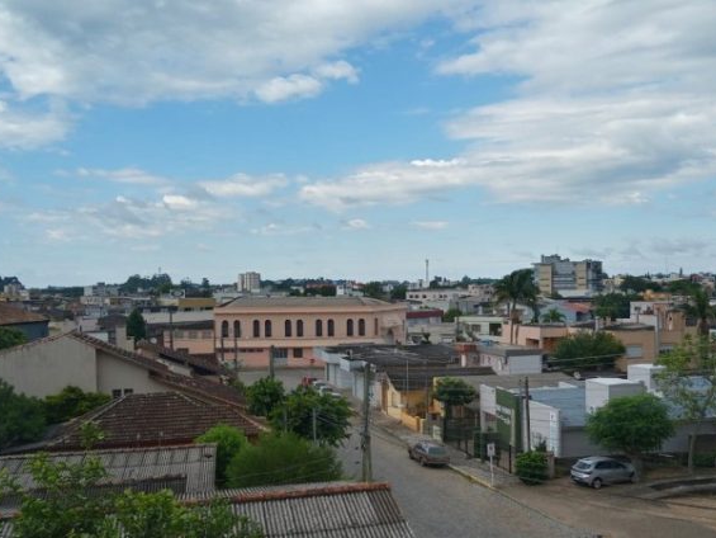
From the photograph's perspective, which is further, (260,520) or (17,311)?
(17,311)

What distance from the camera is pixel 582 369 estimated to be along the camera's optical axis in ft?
150

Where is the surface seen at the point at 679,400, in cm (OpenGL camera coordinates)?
(1050, -428, -2672)

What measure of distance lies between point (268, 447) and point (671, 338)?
126 ft

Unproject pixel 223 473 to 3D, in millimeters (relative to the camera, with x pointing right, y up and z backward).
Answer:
(-3334, -5092, -20774)

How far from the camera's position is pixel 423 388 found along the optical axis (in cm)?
3901

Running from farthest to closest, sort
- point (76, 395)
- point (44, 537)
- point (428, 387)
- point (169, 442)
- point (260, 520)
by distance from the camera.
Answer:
point (428, 387) > point (76, 395) > point (169, 442) > point (260, 520) > point (44, 537)

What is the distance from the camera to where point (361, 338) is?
69.8m

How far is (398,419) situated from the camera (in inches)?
1587

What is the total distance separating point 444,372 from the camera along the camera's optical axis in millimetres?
41713

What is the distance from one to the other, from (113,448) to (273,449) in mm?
5459

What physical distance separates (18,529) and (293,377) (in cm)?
5196

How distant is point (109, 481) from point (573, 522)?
1219cm

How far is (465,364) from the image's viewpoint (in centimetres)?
4609

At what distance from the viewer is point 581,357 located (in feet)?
151

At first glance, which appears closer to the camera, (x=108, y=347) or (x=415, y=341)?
(x=108, y=347)

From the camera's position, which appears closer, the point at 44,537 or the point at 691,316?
the point at 44,537

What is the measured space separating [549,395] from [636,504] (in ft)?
22.1

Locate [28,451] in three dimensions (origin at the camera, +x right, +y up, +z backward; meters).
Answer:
(-8.99, -4.97, -23.01)

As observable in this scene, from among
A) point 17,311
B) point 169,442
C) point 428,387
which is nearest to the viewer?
point 169,442

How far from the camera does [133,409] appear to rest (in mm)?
25133

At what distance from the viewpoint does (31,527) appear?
8.02 meters

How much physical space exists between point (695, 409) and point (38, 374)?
2227 centimetres
